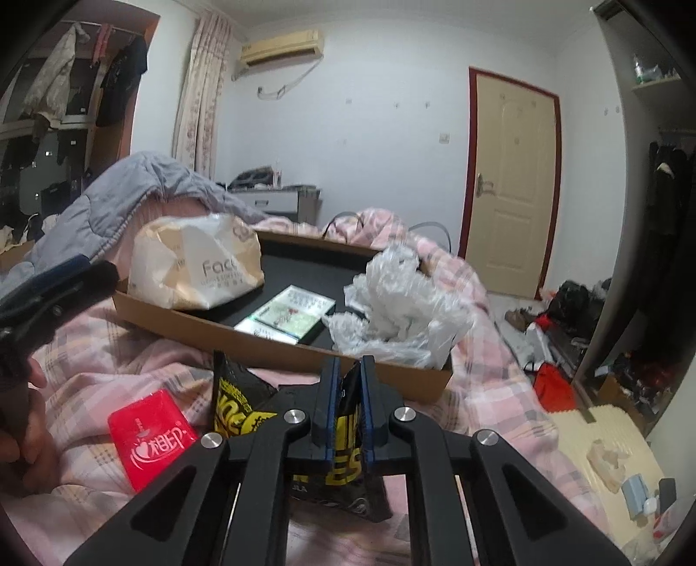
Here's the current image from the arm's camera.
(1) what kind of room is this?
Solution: a cluttered bedroom
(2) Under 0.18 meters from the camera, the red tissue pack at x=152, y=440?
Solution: Yes.
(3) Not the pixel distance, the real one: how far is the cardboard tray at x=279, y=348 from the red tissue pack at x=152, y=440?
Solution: 0.104 meters.
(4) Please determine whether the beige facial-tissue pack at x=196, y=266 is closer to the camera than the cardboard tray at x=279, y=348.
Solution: No.
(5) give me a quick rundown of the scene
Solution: A gripper is over a bed with pink plaid bedding, facing a shallow cardboard box with a dark inside that holds a beige printed pack, a flat green-and-white item and a crumpled white plastic bag. A red packet and a black-and-yellow packet lie on the bedding in front of the box, and a hand holding a dark tool is at the left edge. Behind are a closed door, a wall-mounted air conditioner, and clutter on the floor to the right.
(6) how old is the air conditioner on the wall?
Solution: Can't tell its age from a photo.
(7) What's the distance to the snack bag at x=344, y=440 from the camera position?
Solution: 0.101 meters.
